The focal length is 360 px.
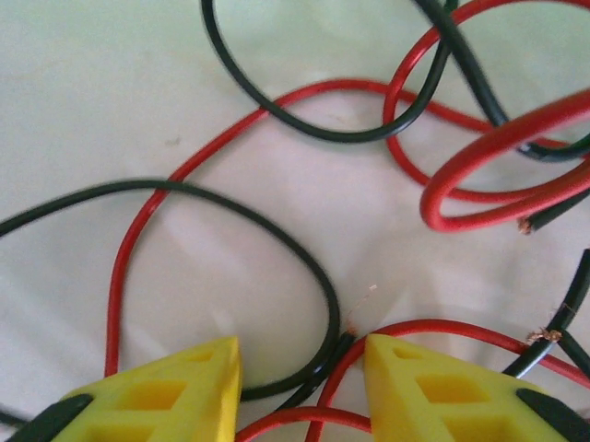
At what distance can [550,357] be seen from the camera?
89 millimetres

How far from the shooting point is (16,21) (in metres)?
0.110

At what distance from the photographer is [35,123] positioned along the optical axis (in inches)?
4.22

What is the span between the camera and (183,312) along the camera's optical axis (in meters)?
0.100

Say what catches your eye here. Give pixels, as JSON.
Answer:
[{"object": "red cables", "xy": [494, 140]}]

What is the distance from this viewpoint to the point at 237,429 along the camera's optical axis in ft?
0.315

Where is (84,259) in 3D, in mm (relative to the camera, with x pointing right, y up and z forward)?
(-61, -11, 103)

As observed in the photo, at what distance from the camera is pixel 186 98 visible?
4.09 inches

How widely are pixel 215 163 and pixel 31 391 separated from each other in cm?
8.3

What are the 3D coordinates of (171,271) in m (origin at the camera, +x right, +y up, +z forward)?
(-0.035, -0.014, 0.101)

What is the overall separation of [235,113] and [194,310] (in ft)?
0.184

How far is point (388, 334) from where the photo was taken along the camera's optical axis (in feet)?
0.306

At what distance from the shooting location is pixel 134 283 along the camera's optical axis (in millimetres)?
101

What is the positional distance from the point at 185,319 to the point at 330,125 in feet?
0.218

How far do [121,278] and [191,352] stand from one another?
0.034 meters
